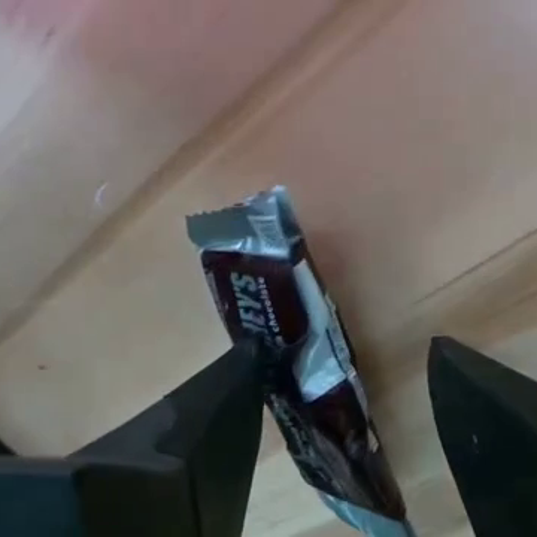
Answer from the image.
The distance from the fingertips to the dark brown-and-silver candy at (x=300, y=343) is 1.9 cm.
